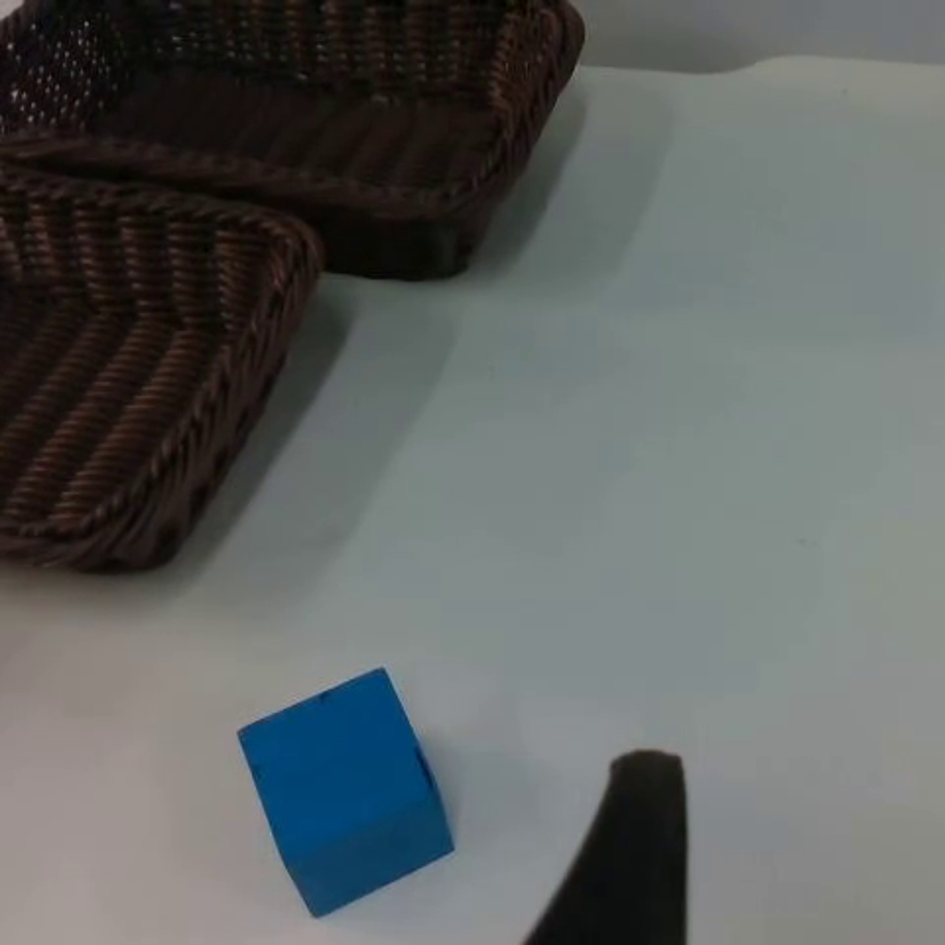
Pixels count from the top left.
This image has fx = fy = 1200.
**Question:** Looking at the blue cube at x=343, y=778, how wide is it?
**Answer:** 4.9 centimetres

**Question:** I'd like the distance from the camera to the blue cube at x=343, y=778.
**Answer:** 37.2 centimetres

